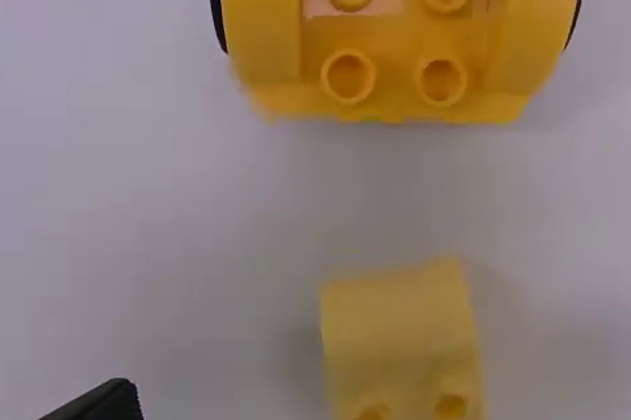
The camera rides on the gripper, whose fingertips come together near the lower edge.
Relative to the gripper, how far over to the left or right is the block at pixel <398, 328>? right: 0.2 centimetres
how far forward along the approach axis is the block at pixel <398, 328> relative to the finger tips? 1.3 centimetres
